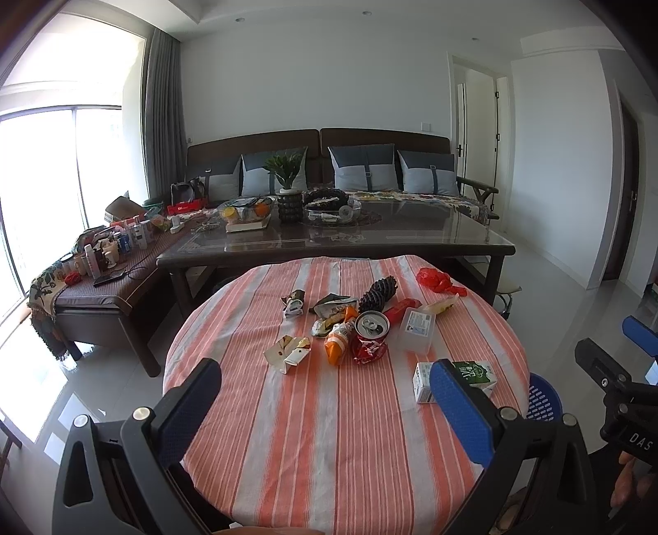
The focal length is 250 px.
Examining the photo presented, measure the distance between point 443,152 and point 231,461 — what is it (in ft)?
8.680

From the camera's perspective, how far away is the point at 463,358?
367 millimetres

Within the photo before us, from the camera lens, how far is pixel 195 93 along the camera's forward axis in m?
1.715

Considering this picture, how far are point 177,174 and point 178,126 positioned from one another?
1.668ft

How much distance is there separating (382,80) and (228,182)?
1.738m

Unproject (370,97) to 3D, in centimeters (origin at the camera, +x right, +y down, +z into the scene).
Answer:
(42.9, -173.4, 184.7)

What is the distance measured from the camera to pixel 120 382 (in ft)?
2.751

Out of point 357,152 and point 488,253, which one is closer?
point 488,253

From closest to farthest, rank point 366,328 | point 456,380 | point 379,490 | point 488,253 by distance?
point 456,380
point 379,490
point 366,328
point 488,253

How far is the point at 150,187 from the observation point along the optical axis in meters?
1.732

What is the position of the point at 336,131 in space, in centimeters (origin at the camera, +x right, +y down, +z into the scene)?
(10.8, -136.6, 195.7)

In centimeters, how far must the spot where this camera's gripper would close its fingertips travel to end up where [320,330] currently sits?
30.3

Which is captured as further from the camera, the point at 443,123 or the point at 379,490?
the point at 443,123

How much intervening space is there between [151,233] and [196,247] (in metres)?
0.610

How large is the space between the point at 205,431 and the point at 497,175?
3.474m

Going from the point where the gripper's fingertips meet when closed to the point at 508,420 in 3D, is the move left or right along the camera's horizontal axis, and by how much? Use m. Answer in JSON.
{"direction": "right", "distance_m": 0.061}

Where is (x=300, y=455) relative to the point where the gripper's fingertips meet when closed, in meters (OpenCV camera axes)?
(-0.028, 0.166, 0.116)

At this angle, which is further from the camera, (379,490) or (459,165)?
(459,165)

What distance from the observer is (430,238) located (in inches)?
31.33

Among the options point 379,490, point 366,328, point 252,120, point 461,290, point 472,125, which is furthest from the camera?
point 472,125

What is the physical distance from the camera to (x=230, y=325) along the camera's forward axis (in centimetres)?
46.2

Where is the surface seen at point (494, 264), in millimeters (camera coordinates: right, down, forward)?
(664, -77, 820)

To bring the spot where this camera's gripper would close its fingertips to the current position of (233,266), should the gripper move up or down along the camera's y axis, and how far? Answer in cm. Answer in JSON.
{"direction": "up", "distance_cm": 9.2}

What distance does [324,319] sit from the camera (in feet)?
1.442

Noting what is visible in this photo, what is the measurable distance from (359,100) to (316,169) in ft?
2.692

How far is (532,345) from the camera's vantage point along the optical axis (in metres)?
0.929

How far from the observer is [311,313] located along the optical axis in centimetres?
49.6
